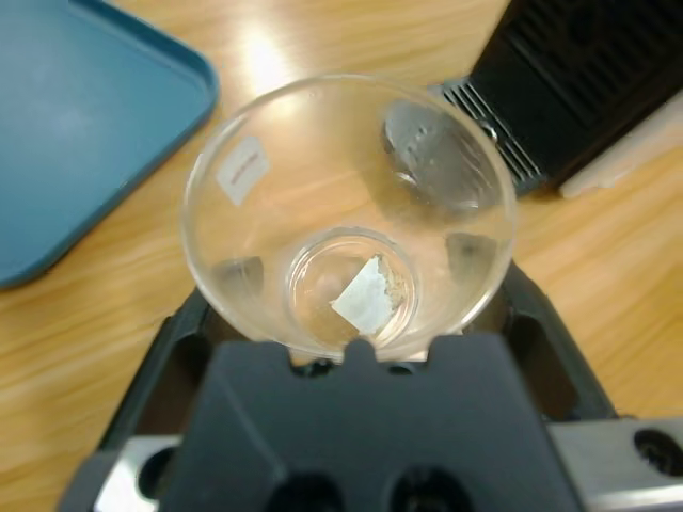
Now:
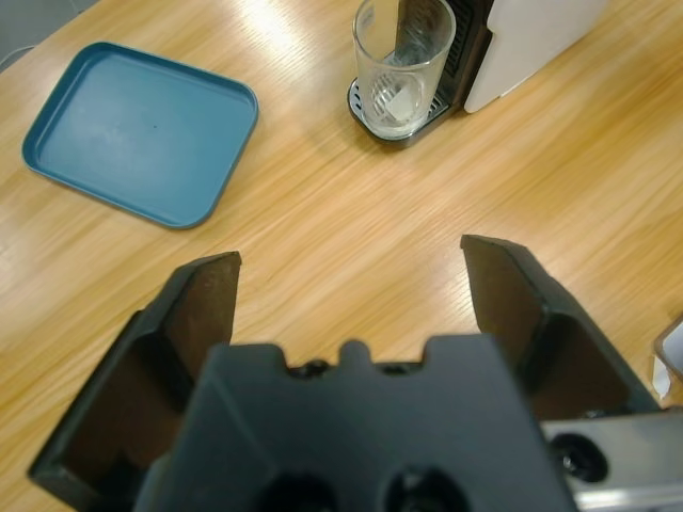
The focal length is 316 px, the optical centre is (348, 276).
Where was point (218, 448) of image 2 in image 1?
on the gripper
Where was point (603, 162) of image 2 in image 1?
out of view
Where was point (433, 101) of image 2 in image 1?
[527, 166]
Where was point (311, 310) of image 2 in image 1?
out of view
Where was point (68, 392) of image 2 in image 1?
out of view
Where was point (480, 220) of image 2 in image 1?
hidden
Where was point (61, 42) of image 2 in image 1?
out of view
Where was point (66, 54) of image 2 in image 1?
out of view
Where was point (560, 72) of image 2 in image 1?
[668, 173]
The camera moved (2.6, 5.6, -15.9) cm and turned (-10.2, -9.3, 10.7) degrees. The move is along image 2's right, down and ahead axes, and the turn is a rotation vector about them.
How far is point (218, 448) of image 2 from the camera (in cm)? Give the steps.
In image 1: it moves with the camera, so can't triangulate
Depth by eye ≈ 4.4 cm
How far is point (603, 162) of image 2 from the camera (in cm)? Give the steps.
In image 1: out of view, so can't triangulate
Depth by eye ≈ 30.9 cm
